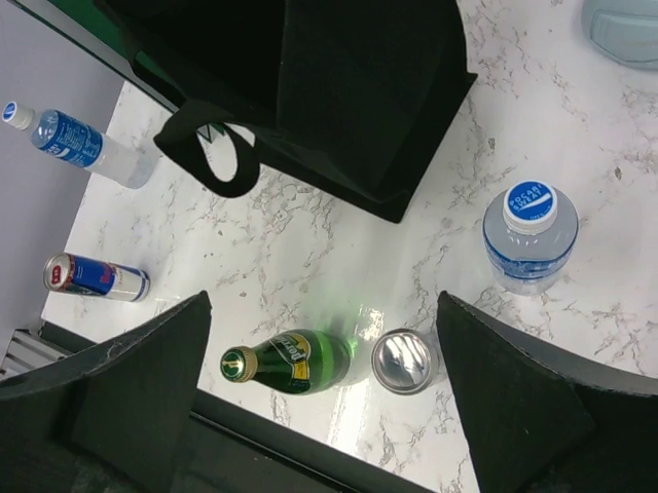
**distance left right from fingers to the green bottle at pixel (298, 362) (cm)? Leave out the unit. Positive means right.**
-2.4

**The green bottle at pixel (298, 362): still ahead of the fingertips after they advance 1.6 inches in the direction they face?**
Yes.

